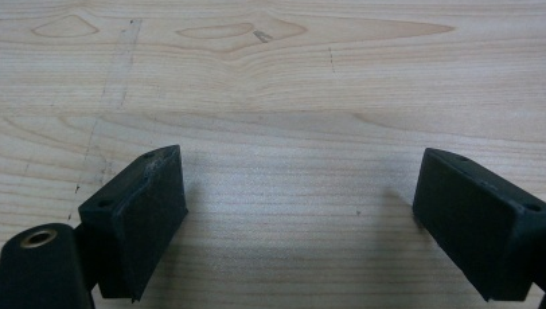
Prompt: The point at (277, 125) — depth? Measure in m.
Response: It's 0.115 m away.

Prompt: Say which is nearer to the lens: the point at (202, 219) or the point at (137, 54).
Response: It looks like the point at (202, 219) is nearer.

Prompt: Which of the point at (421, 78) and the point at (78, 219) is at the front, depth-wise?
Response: The point at (78, 219) sits closer.

